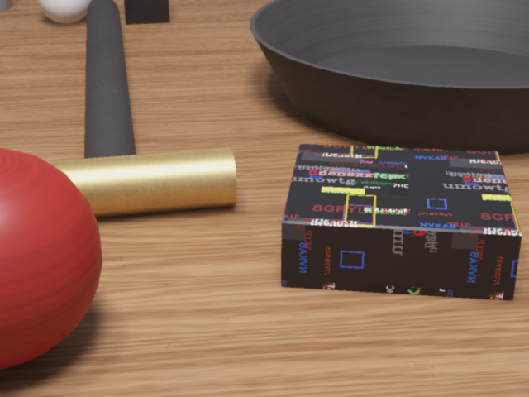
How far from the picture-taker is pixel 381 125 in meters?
0.459

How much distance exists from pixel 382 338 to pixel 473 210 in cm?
6.4

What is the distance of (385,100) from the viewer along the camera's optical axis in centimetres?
44.1

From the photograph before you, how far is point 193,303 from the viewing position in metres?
0.337

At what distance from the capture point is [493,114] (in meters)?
0.435

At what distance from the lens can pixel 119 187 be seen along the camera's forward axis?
387 millimetres

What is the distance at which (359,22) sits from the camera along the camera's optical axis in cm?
62.1

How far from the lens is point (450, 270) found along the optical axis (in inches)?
13.12

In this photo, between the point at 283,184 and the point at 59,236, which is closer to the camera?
the point at 59,236

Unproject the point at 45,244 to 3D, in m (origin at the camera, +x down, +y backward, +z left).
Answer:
(0.014, -0.271, 0.067)

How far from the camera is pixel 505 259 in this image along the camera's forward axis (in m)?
0.328

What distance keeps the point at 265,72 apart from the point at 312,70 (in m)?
0.137

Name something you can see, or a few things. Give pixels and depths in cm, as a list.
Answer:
- box (400, 222): 33.1 cm

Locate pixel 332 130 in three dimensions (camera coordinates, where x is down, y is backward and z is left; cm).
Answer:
(-3.8, -49.0, -3.8)

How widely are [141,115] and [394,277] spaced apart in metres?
0.231

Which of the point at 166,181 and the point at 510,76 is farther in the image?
the point at 510,76

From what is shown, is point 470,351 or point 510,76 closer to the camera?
point 470,351

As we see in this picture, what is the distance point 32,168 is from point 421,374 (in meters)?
0.145
